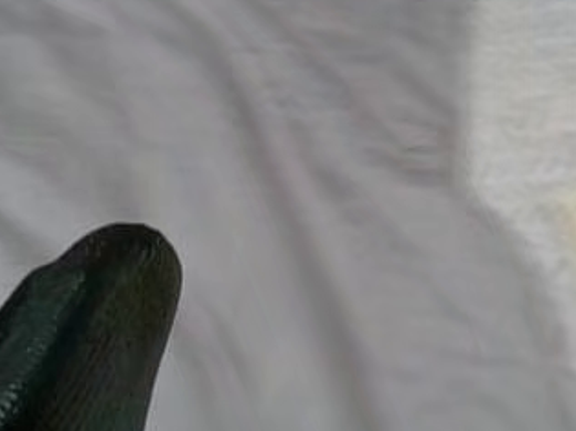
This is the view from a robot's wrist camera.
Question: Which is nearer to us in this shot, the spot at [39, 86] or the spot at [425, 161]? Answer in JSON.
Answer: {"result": "spot at [425, 161]"}

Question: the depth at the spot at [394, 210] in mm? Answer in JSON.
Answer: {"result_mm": 529}

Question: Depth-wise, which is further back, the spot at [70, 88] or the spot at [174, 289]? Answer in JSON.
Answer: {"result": "spot at [70, 88]"}

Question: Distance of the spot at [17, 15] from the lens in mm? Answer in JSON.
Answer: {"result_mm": 972}

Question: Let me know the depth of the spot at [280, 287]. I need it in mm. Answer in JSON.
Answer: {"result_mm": 486}

